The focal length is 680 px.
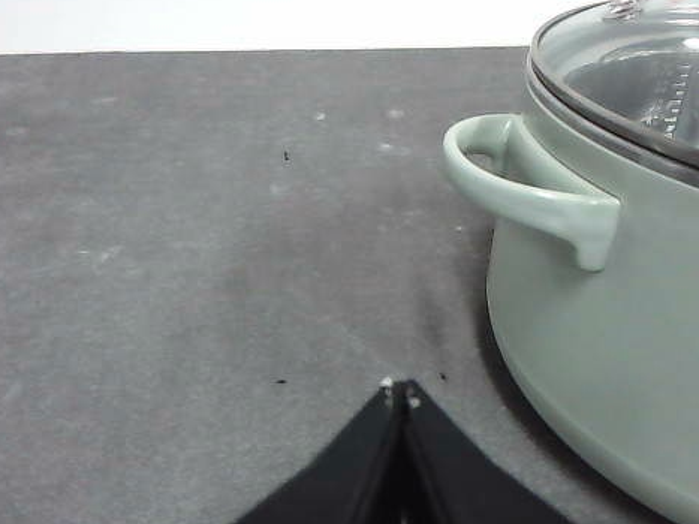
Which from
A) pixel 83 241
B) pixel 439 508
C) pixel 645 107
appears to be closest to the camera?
pixel 439 508

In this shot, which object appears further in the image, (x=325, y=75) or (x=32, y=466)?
(x=325, y=75)

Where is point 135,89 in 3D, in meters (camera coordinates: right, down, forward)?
(-0.195, -0.158, 0.642)

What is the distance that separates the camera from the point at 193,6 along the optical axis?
732 millimetres

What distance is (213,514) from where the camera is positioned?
246mm

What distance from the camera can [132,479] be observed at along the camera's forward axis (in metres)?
0.260

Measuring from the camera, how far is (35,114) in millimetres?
590

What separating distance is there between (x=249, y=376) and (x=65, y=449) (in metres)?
0.076

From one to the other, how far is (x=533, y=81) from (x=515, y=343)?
0.098 metres

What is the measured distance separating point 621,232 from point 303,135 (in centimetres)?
38.2

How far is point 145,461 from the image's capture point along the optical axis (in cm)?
26.7

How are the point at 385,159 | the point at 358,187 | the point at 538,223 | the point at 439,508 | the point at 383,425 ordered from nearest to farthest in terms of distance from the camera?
the point at 439,508 → the point at 383,425 → the point at 538,223 → the point at 358,187 → the point at 385,159

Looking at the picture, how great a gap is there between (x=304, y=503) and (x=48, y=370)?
26.3 centimetres

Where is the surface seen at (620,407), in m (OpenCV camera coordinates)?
(0.087, 0.047, 0.212)

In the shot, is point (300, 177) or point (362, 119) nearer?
point (300, 177)

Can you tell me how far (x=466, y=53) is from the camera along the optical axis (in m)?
0.713

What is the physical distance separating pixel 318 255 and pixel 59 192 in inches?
7.59

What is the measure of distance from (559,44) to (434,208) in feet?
0.563

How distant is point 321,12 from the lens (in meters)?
0.742

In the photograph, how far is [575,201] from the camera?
7.54 inches

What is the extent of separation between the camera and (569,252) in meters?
0.209

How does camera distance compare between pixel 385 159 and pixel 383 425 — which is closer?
pixel 383 425

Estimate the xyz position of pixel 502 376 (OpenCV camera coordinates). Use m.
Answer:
(0.068, 0.051, 0.300)
